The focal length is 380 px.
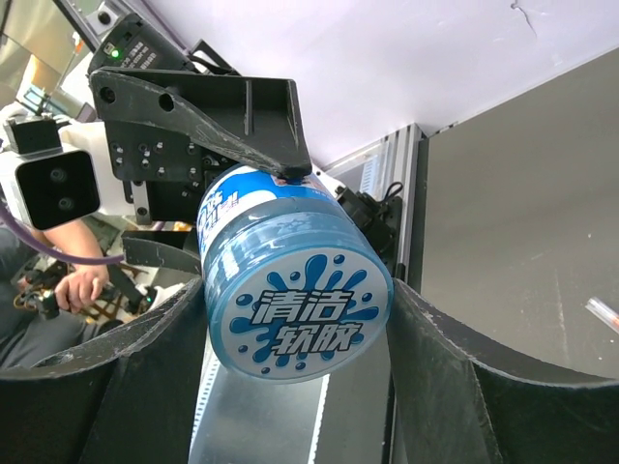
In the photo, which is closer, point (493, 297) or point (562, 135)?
point (493, 297)

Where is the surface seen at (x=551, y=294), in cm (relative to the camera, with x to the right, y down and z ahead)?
(28.8, 7.0, 44.6)

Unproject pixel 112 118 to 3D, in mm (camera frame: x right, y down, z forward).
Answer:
(-96, -57, 183)

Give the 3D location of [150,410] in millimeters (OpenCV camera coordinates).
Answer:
(-34, 37, 80)

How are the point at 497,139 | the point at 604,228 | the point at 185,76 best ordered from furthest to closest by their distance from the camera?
the point at 497,139 → the point at 604,228 → the point at 185,76

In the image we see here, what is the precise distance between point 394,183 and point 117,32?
59.4cm

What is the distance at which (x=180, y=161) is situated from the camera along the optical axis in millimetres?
212

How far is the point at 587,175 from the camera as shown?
49.3cm

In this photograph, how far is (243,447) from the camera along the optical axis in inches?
26.77

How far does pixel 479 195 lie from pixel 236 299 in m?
0.582

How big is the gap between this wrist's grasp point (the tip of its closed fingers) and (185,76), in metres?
0.116

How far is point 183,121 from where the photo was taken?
170mm

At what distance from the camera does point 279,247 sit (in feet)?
0.360

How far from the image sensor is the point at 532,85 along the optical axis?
71.5 centimetres

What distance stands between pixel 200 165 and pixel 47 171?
0.081 m

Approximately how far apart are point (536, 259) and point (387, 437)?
304 millimetres

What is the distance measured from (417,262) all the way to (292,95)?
1.606ft

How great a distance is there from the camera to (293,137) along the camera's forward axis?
0.562 feet

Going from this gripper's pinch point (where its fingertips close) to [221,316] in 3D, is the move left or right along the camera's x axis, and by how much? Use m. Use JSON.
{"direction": "left", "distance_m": 0.023}

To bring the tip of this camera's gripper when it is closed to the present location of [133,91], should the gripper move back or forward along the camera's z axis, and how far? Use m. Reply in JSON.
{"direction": "forward", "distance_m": 0.025}

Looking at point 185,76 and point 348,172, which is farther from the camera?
point 348,172

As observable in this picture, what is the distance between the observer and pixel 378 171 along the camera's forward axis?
83.6 centimetres

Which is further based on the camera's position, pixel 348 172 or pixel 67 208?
pixel 348 172

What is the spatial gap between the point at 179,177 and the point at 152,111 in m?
0.048

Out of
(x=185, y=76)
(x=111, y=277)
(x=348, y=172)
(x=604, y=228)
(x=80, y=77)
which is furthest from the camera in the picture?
(x=80, y=77)

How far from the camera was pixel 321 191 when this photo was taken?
14.4 cm

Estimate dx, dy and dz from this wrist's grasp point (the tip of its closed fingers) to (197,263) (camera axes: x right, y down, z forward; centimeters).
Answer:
(-6.0, -0.4, 6.9)
